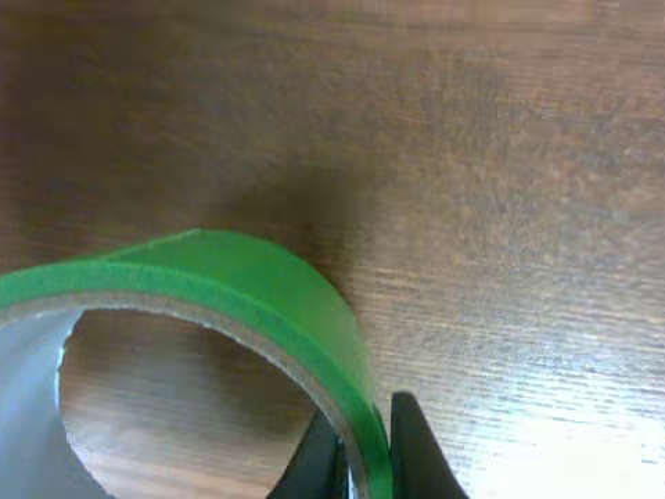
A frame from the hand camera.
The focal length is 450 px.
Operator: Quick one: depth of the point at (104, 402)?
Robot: I'd say 15.3 centimetres.
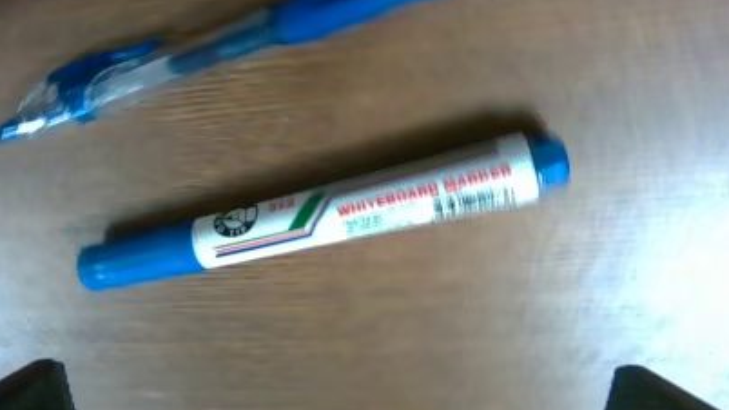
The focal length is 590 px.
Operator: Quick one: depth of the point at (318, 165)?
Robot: I'd say 16.4 centimetres.
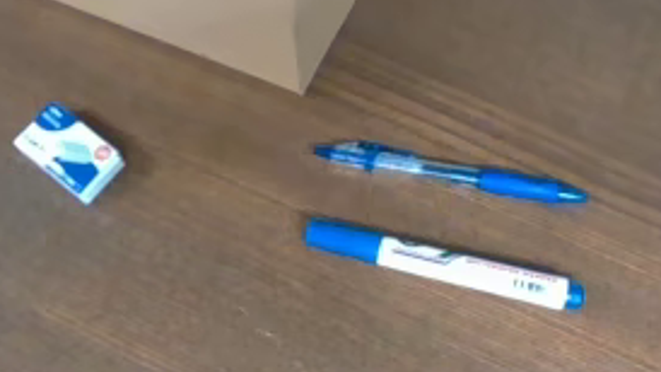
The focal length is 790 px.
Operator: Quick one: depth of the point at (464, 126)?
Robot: I'd say 42.8 centimetres.
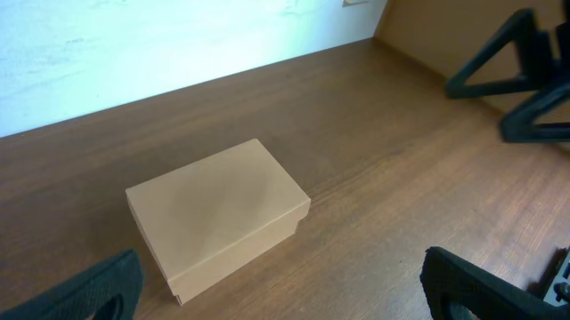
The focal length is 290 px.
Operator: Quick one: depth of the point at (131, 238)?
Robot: I'd say 42.0 centimetres.
